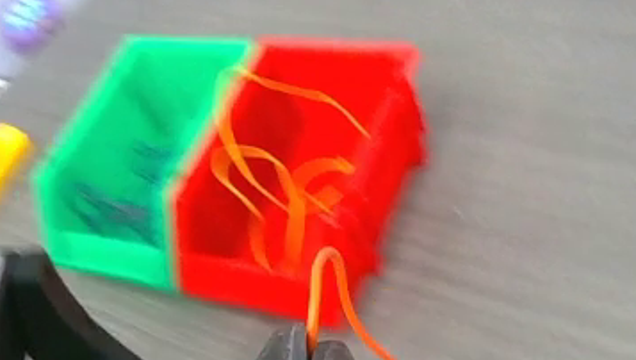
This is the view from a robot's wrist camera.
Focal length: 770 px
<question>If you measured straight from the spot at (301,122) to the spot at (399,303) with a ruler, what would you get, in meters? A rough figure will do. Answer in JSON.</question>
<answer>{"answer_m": 0.18}</answer>
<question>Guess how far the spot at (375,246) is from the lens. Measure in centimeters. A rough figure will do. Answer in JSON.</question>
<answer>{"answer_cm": 48}</answer>
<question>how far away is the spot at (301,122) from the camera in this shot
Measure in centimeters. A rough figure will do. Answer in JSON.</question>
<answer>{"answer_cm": 59}</answer>
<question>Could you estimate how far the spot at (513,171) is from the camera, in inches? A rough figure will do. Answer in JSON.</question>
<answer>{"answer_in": 20}</answer>
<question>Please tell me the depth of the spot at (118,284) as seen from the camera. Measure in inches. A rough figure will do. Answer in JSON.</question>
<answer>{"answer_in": 22}</answer>
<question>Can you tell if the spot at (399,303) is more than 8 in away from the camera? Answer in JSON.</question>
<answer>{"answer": true}</answer>
